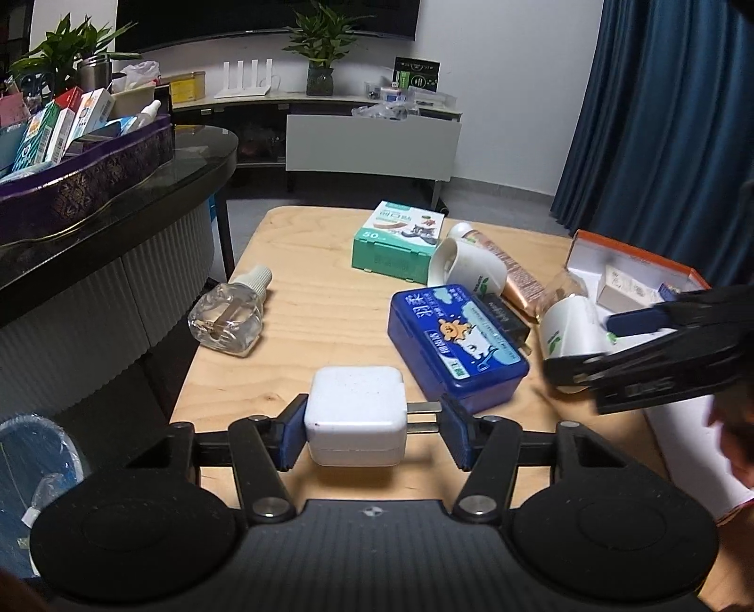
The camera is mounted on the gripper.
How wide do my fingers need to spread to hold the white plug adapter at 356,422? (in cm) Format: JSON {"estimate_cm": 3.9}
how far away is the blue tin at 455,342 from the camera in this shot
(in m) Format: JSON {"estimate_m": 0.203}
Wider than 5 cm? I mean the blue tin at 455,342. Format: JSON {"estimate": true}
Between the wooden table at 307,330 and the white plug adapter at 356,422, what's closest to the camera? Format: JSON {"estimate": "white plug adapter"}
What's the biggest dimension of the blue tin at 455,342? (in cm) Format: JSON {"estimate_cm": 9.3}
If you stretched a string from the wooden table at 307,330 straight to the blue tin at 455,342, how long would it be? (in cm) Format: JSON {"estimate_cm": 10.7}
